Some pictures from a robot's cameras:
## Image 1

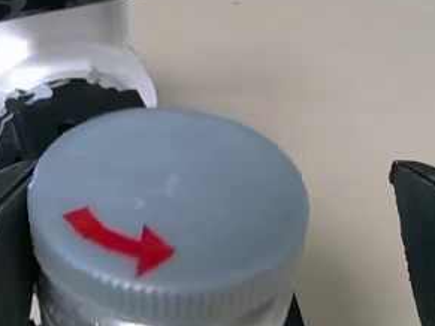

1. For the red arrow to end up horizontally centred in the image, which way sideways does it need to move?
right
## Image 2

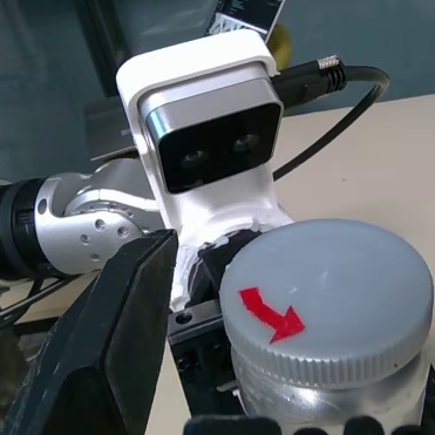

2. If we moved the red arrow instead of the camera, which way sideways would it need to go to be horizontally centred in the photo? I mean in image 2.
left
